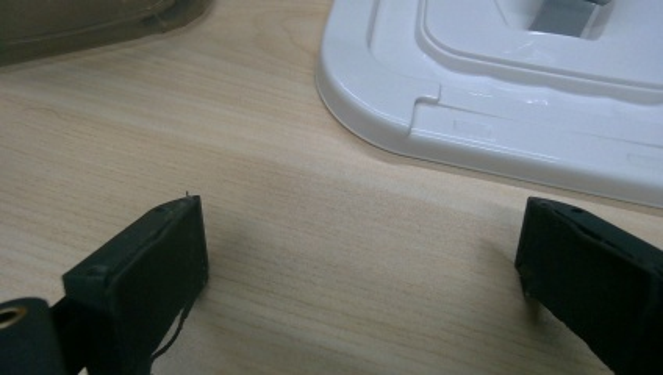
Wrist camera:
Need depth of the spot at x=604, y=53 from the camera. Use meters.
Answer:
Roughly 0.122 meters.
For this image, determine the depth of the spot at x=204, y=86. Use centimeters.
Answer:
Approximately 13.0 centimeters.
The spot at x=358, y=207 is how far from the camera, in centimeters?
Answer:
Looks like 10.7 centimeters.
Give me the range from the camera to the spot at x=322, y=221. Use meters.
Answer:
It's about 0.104 meters away.
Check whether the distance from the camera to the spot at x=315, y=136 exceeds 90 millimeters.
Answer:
Yes.
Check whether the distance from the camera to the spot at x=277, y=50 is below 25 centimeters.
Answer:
Yes.
